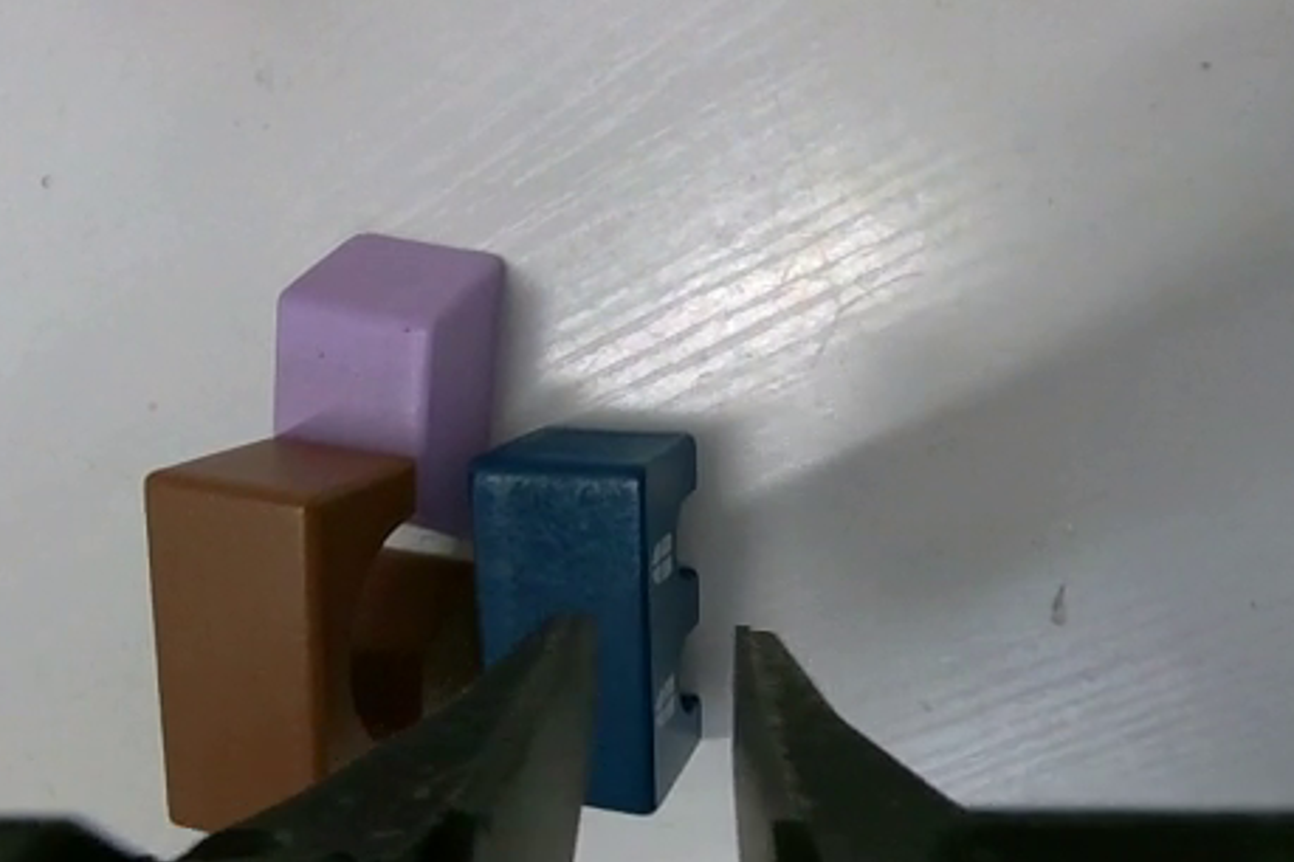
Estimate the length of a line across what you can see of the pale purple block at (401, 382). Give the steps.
Real span: about 3.7 cm
Edges: (277, 361), (494, 398)
Span in the image = sqrt((494 - 277)^2 + (398 - 361)^2) = 220 px
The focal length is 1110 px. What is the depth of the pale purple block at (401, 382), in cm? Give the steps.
Distance from the camera = focal length * real span / span in the image = 1110 * 3.7 / 220 = 18.7 cm
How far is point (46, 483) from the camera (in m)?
0.237
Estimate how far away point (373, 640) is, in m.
0.191
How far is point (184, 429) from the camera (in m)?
0.224
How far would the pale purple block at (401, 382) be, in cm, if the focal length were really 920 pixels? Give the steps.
Distance from the camera = focal length * real span / span in the image = 920 * 3.7 / 220 = 15.5 cm
